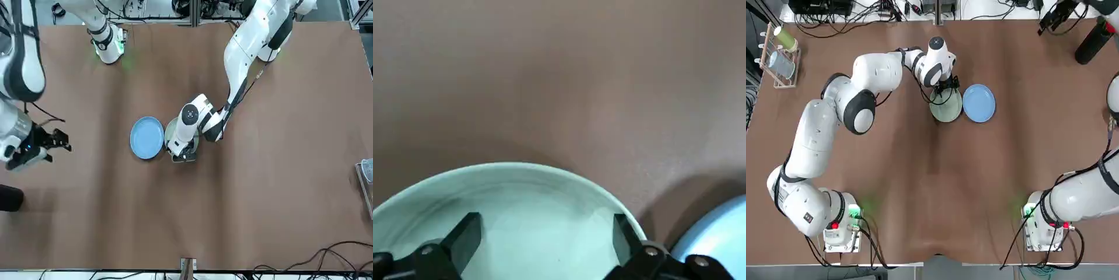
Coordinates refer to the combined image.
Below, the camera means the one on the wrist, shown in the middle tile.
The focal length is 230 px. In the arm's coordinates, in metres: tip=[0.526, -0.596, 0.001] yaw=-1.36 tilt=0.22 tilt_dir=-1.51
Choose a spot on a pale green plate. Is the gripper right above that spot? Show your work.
Pale green plate: at (519, 210)
Spot straight below the gripper: (548, 216)
Offset right in the picture ≈ -0.019 m
Offset up in the picture ≈ 0.009 m
Picture right, in the arm's axes = (cos(yaw), sin(yaw)) = (cos(-1.36), sin(-1.36)) = (0.209, -0.978)
Picture up, in the arm's axes = (-sin(yaw), cos(yaw)) = (0.978, 0.209)
Move = offset right × picture right + offset up × picture up = -0.019 × (0.209, -0.978) + 0.009 × (0.978, 0.209) = (0.005, 0.020) m
New position = tip + move = (0.526, -0.596) + (0.005, 0.020) = (0.531, -0.576) m
Distance to move = √(0.005² + 0.020²) = 0.021 m
Lined up (within 0.02 m)? 0.021 ≥ 0.02, so no
